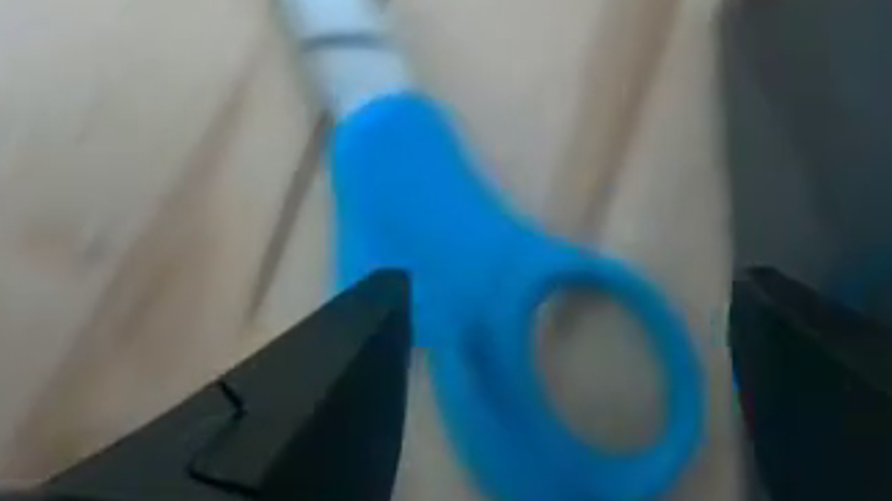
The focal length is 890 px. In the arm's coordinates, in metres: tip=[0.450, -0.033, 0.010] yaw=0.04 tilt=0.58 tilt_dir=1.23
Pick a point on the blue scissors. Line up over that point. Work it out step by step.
Blue scissors: pixel (425, 221)
Spot straight below the gripper: (533, 304)
Error right in the picture ≈ -0.016 m
Error up in the picture ≈ 0.012 m
Picture right, in the arm's axes = (cos(yaw), sin(yaw)) = (cos(0.04), sin(0.04)) = (0.999, 0.040)
Picture up, in the arm's axes = (-sin(yaw), cos(yaw)) = (-0.040, 0.999)
Move = error right · picture right + error up · picture up = -0.016 · (0.999, 0.040) + 0.012 · (-0.040, 0.999) = (-0.016, 0.011) m
Goal = tip + move = (0.450, -0.033) + (-0.016, 0.011) = (0.434, -0.022) m
Length of the move = √((-0.016)² + 0.011²) = 0.019 m
Lined up to begin with (within 0.02 m)? 0.019 < 0.02, so yes
